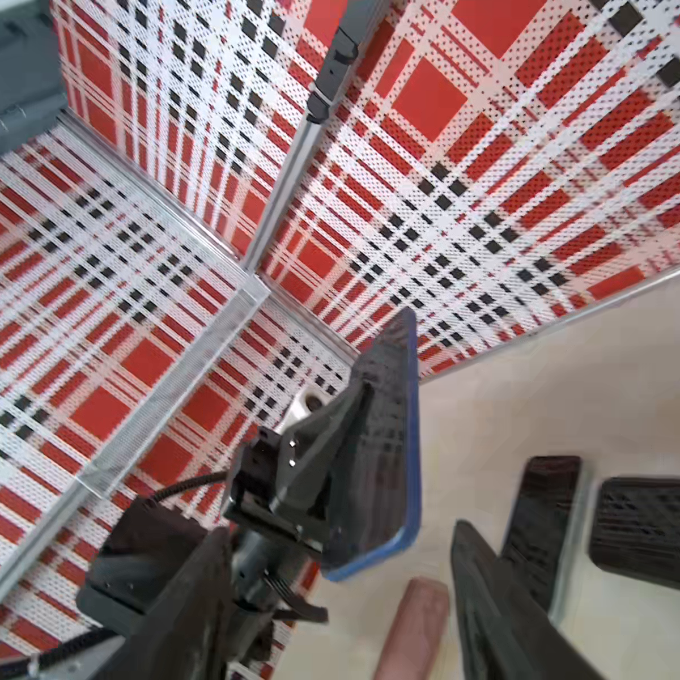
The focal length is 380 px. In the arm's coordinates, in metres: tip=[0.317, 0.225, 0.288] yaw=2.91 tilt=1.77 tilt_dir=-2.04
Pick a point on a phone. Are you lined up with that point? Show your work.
Phone: at (379, 449)
Spot straight below the gripper: below the image
Error right in the image ~ 0.000 m
Error up in the image ~ 0.097 m
Image right, in the arm's axes = (cos(yaw), sin(yaw)) = (cos(2.91), sin(2.91)) = (-0.973, 0.230)
Image up, in the arm's axes = (-sin(yaw), cos(yaw)) = (-0.230, -0.973)
Move = error right * image right + error up * image up = 0.000 * (-0.973, 0.230) + 0.097 * (-0.230, -0.973) = (-0.022, -0.094) m
New position = tip + move = (0.317, 0.225) + (-0.022, -0.094) = (0.295, 0.131) m
Length of the move = sqrt((-0.022)**2 + (-0.094)**2) = 0.097 m
Lined up (within 0.02 m)? 0.097 >= 0.02, so no
